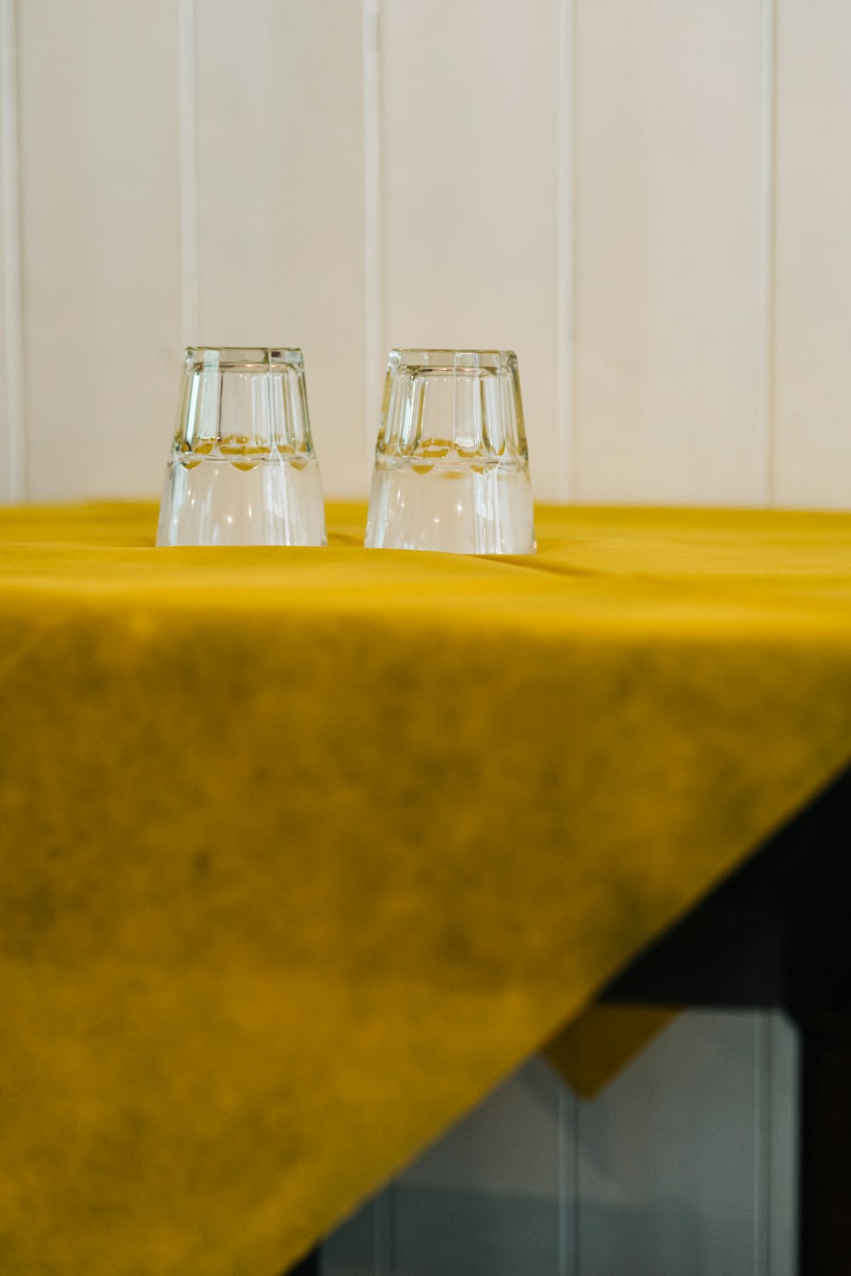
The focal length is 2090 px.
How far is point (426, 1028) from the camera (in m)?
0.728
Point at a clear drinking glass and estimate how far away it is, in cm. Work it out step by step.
Pixel: (450, 454)
Opposite edges: (450, 350), (453, 551)
Size in pixels = √((453 − 450)² + (551 − 350)²) = 201 px
Real size ≈ 9.0 cm
Depth = focal length × real size ÷ size in pixels = 2090 × 9.0 ÷ 201 = 93.6 cm
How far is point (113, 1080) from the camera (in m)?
0.748
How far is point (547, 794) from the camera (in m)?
0.719
